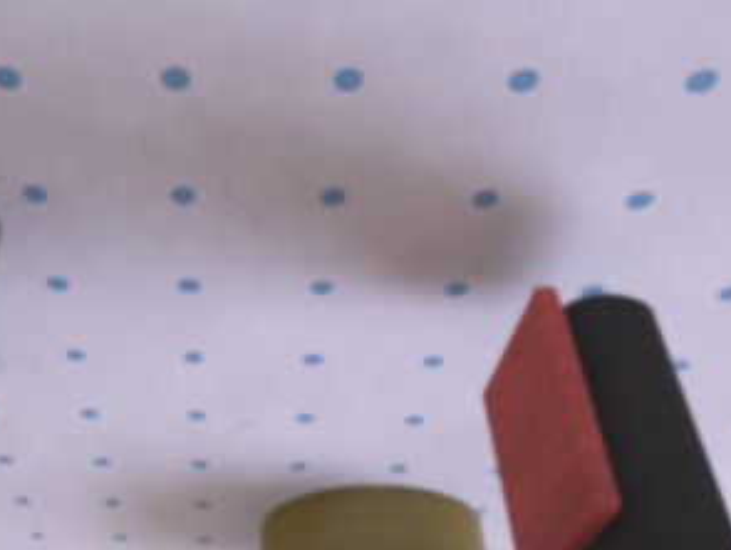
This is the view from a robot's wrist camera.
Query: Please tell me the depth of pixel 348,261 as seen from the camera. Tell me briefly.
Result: About 11.3 cm from the camera.
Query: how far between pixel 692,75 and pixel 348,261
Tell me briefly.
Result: 4.2 cm
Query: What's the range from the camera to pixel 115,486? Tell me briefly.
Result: Approximately 16.0 cm.
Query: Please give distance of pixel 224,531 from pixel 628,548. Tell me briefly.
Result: The distance is about 10.9 cm.
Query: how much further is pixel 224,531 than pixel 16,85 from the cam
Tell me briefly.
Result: 9.2 cm behind.
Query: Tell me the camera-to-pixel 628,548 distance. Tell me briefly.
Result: It's 8.6 cm away.
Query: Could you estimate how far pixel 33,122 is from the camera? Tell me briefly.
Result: Somewhere near 9.0 cm.
